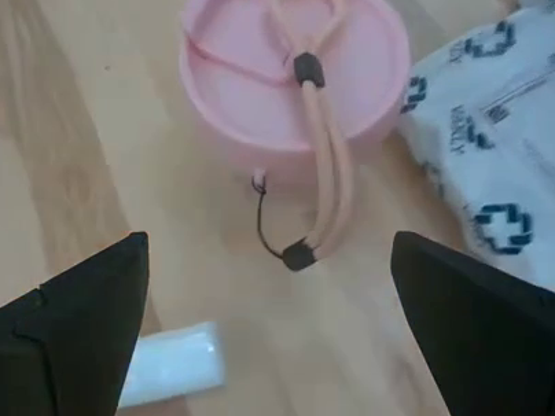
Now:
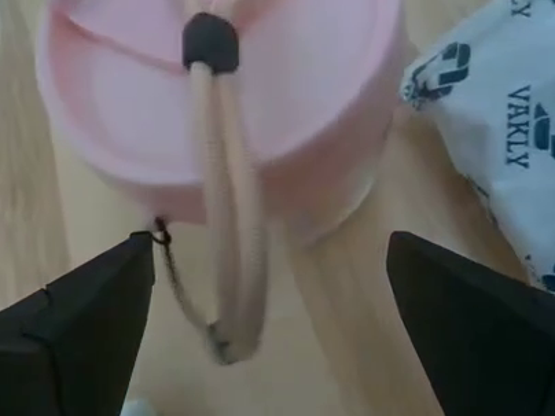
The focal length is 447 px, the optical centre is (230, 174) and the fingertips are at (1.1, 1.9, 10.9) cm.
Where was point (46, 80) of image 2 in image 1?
[191, 87]
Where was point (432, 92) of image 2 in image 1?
[405, 107]
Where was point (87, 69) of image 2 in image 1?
[211, 80]
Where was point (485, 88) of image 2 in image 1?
[435, 106]
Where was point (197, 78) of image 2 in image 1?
[309, 90]
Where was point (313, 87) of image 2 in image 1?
[369, 98]
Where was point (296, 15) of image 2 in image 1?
[351, 57]
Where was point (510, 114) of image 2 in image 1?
[452, 121]
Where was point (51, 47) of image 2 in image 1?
[190, 65]
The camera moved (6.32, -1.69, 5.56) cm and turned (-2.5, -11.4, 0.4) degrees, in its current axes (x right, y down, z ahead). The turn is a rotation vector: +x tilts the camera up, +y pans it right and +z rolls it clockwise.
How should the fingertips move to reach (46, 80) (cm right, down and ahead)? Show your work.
Same point in image 1: (191, 87)
Lens distortion: small
Corrected for the turn = (191, 87) rotated by (2.5, 11.4, -0.4) degrees = (280, 66)
Parallax in x = 280 - 46 = 234 px
Pixels from centre = 280 - 230 = 50 px
Depth = (focal length · move right - pixels from centre · move ahead) / parallax = (447 · 6.32 - 50 · 5.56) / 234 = (2825.04 - 278) / 234 = 2547.04 / 234 = 10.9 cm
Right of the camera = (x - centre x) · depth / focal length = (46 - 230) · 10.9 / 447 = -4.5 cm
Down from the camera = (y - centre y) · depth / focal length = (80 - 174) · 10.9 / 447 = -2.3 cm
Offset = (right, down, depth) - fingertips = (-4.5, -2.3, 10.9) - (1.1, 1.9, 10.9) = (-5.6, -4.2, 0.0) cm
Between the fingers? no
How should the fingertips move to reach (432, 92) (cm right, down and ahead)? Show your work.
Same point in image 1: (405, 107)
Lens distortion: small
Corrected for the turn = (405, 107) rotated by (2.5, 11.4, -0.4) degrees = (519, 77)
Parallax in x = 519 - 432 = 87 px
Pixels from centre = 519 - 230 = 289 px
Depth = (focal length · move right - pixels from centre · move ahead) / parallax = (447 · 6.32 - 289 · 5.56) / 87 = (2825.04 - 1606.84) / 87 = 1218.2 / 87 = 14.0 cm
Right of the camera = (x - centre x) · depth / focal length = (432 - 230) · 14.0 / 447 = 6.3 cm
Down from the camera = (y - centre y) · depth / focal length = (92 - 174) · 14.0 / 447 = -2.6 cm
Offset = (right, down, depth) - fingertips = (6.3, -2.6, 14.0) - (1.1, 1.9, 10.9) = (5.2, -4.5, 3.1) cm
Between the fingers? no
